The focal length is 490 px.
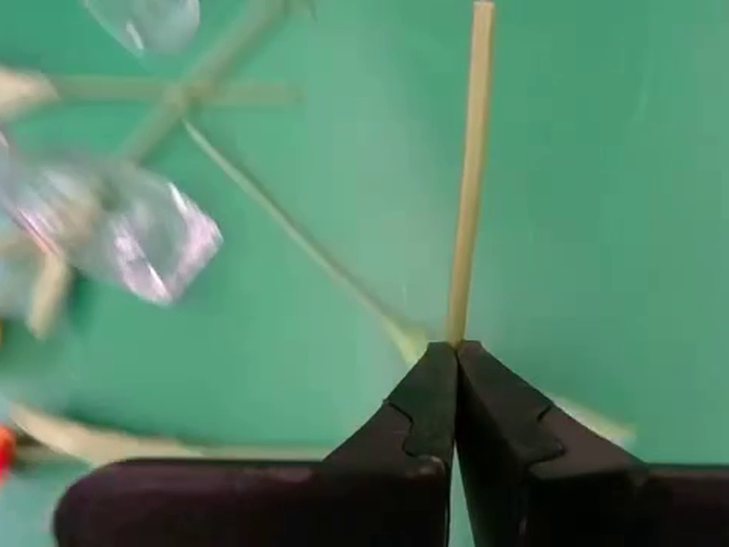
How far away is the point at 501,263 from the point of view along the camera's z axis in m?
0.224

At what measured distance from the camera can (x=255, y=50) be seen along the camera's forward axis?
0.297 m

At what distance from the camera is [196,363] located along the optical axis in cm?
26.2

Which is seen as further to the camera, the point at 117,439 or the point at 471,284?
the point at 117,439

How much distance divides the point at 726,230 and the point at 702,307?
36 millimetres

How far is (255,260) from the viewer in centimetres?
26.5

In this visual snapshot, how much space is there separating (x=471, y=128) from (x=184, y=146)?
16.7 cm

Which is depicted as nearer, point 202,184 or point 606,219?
point 606,219

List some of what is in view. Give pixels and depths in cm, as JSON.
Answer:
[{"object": "thin pale-green stem", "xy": [470, 167], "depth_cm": 23.9}]

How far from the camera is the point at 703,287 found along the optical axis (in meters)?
0.197

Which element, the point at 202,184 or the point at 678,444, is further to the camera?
the point at 202,184

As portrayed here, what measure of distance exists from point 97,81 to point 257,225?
0.533ft

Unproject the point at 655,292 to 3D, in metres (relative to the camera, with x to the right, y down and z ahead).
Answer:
(0.127, 0.008, 0.202)

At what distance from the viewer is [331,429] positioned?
9.10 inches

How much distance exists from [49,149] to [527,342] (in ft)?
1.025

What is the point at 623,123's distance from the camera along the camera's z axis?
8.71 inches

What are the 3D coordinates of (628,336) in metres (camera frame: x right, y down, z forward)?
(0.114, 0.027, 0.202)

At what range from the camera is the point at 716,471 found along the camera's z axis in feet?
0.107
